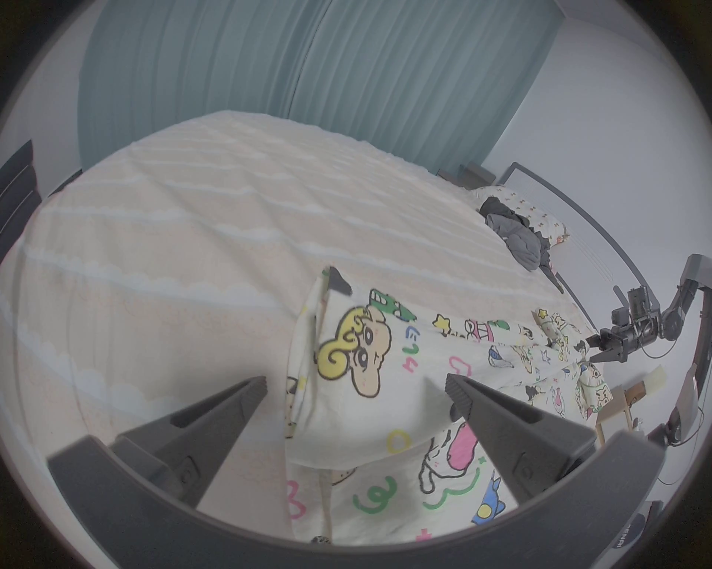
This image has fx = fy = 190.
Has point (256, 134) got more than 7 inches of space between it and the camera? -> Yes.
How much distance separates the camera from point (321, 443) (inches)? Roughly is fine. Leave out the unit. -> 3
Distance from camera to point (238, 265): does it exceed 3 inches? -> Yes.
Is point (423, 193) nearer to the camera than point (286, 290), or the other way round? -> point (286, 290)
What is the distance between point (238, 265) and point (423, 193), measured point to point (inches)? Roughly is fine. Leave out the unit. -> 23
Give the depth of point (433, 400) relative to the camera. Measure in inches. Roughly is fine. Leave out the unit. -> 4
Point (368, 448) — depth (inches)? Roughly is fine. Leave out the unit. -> 3
